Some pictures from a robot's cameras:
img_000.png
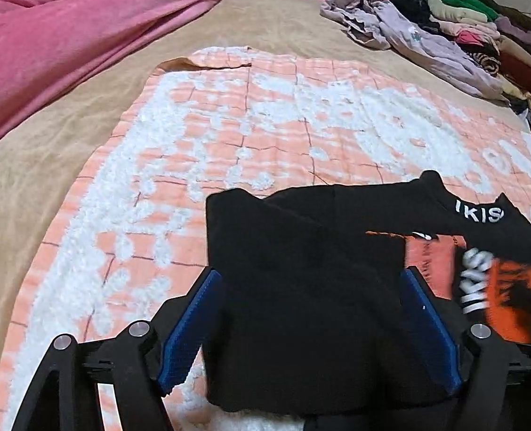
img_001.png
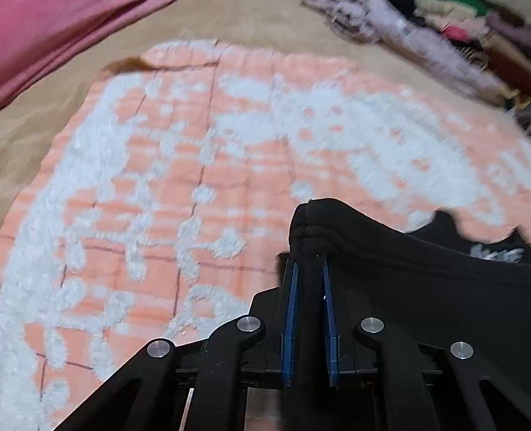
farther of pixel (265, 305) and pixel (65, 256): pixel (65, 256)
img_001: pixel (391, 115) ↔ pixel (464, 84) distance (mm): 461
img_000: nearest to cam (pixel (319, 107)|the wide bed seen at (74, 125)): wide bed seen at (74, 125)
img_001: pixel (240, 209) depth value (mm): 214
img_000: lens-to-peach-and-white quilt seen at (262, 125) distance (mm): 333
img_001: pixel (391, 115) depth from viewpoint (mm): 359
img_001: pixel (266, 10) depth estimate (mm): 626
